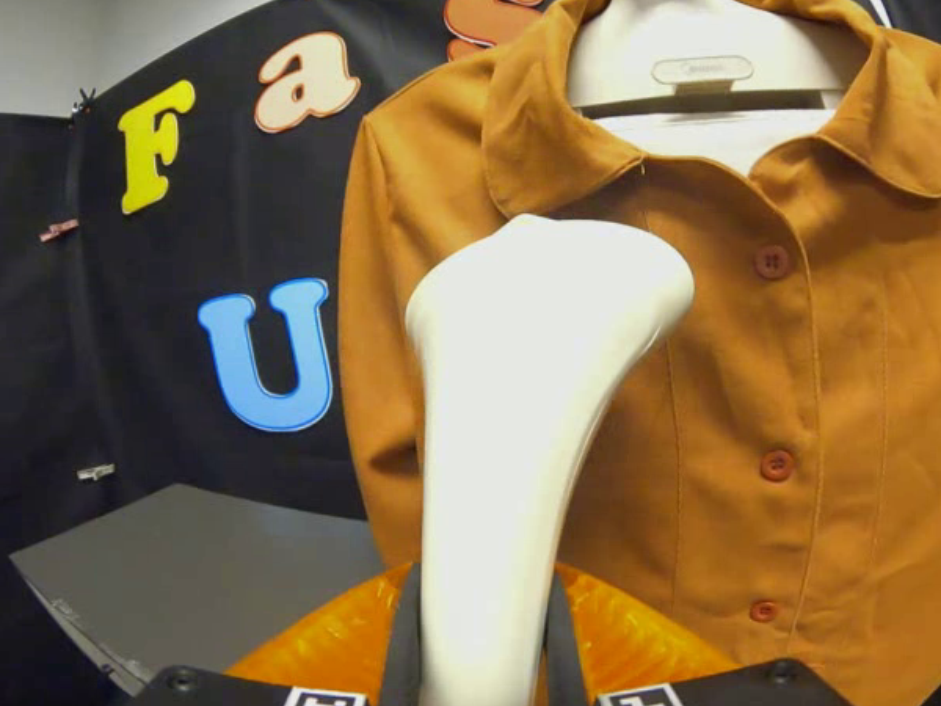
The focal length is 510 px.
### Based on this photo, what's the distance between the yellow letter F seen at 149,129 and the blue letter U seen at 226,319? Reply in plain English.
About 59.2 centimeters apart.

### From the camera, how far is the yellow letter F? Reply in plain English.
The yellow letter F sits about 91.7 centimeters away.

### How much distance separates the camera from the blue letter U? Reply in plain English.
Approximately 93.6 centimeters.

